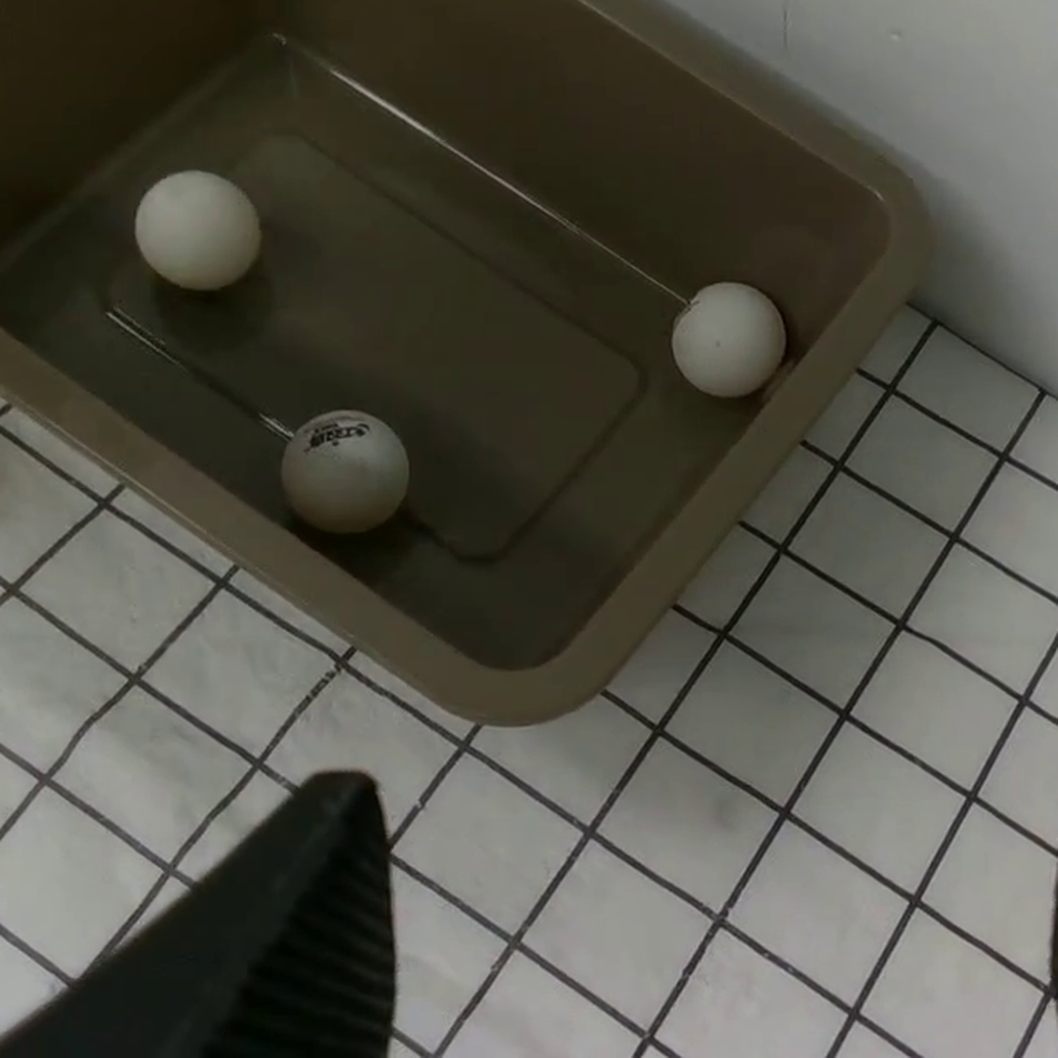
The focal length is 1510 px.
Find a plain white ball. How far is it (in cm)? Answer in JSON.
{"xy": [199, 222], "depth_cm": 51.6}
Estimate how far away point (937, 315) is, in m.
0.578
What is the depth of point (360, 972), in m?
0.106
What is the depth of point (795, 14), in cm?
50.8
